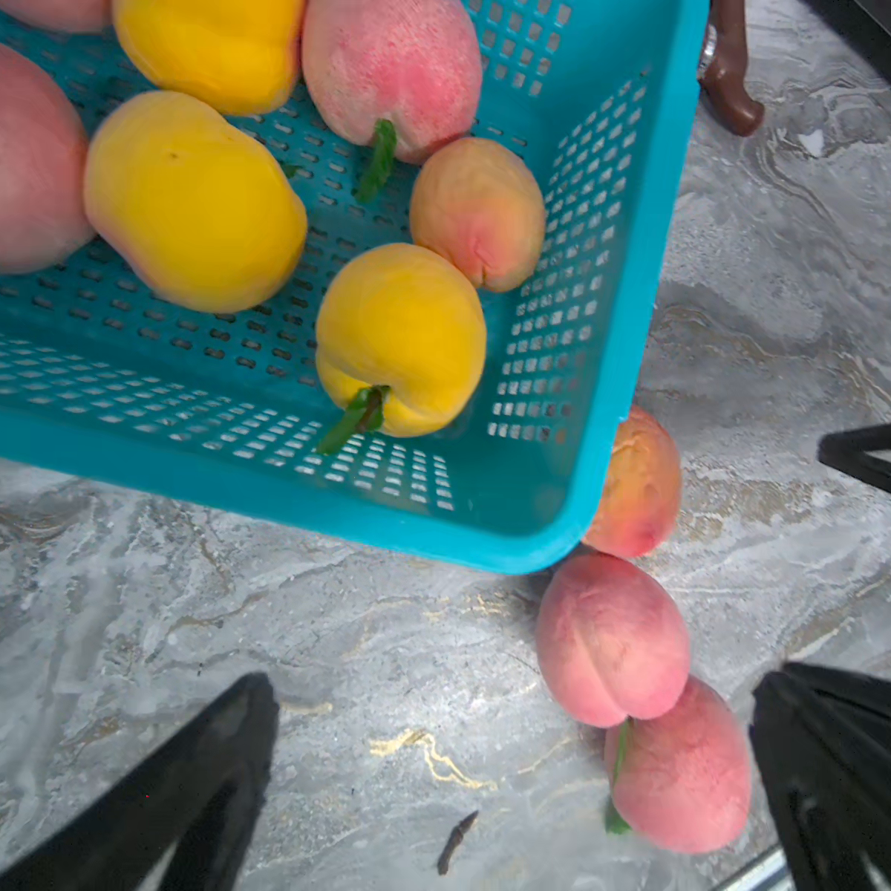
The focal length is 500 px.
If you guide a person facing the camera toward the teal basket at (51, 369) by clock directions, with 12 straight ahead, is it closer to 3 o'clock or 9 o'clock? 3 o'clock
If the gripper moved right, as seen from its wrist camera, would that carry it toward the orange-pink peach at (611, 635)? Yes
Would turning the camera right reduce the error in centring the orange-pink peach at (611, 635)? Yes
